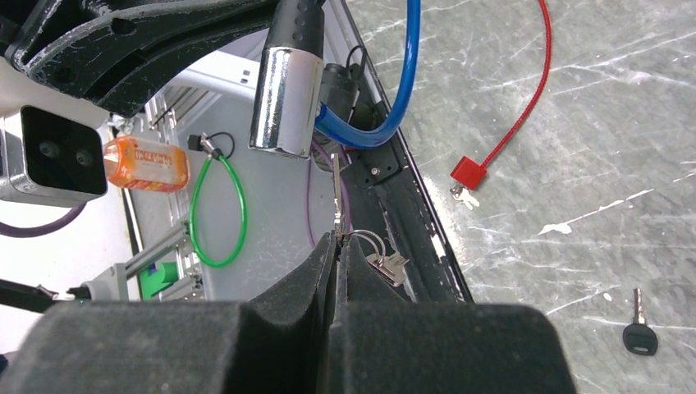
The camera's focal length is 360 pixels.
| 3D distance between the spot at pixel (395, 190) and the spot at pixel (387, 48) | 22.4 cm |
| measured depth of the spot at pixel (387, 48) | 55.2 cm |
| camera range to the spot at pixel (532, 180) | 42.0 cm |
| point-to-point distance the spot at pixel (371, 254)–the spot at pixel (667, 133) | 36.6 cm |
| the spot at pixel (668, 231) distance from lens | 34.8 cm |
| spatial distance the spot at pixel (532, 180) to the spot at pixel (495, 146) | 6.1 cm |
